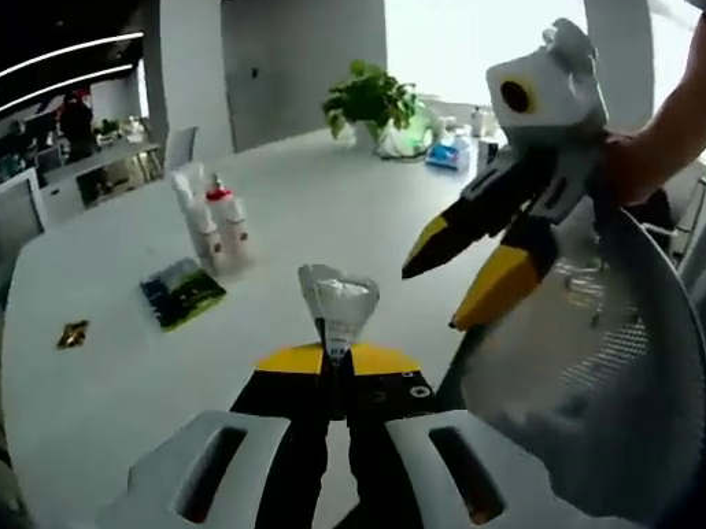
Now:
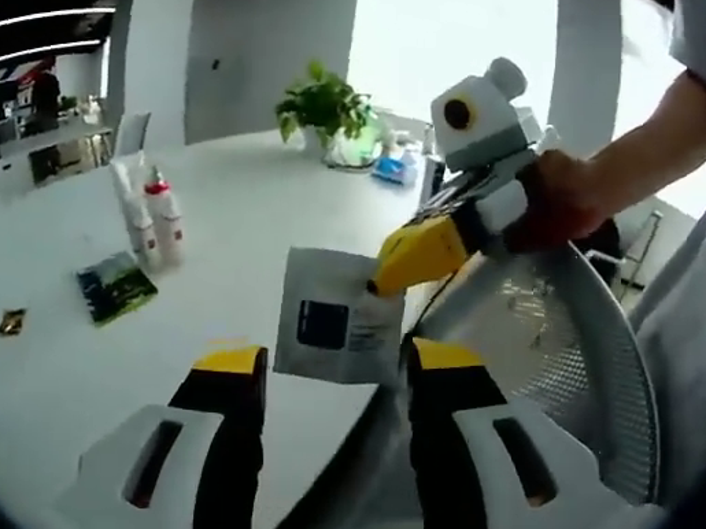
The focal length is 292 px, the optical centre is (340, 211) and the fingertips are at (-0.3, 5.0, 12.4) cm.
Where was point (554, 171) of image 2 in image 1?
[608, 148]
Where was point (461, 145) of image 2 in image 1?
[524, 129]
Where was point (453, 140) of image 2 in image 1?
[516, 124]
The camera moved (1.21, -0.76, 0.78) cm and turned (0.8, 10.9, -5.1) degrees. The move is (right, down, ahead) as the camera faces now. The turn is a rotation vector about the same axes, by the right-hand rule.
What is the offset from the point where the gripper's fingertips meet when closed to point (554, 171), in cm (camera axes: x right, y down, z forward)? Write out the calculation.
Same point in image 1: (608, 148)
Lens distortion: too large to triangulate
Estimated depth ~ 15.8 cm
Right of the camera ~ 14.5 cm
Down from the camera ~ -2.7 cm
Offset = (right, down, depth) - fingertips = (14.5, -2.7, 15.8) - (-0.3, 5.0, 12.4) = (14.8, -7.7, 3.4) cm
Would the fingertips close on that exact spot? no
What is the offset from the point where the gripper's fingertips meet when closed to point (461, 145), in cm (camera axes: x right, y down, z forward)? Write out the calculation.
Same point in image 1: (524, 129)
Lens distortion: too large to triangulate
Estimated depth ~ 19.5 cm
Right of the camera ~ 8.7 cm
Down from the camera ~ -4.8 cm
Offset = (right, down, depth) - fingertips = (8.7, -4.8, 19.5) - (-0.3, 5.0, 12.4) = (9.0, -9.8, 7.1) cm
Would the fingertips close on that exact spot? no
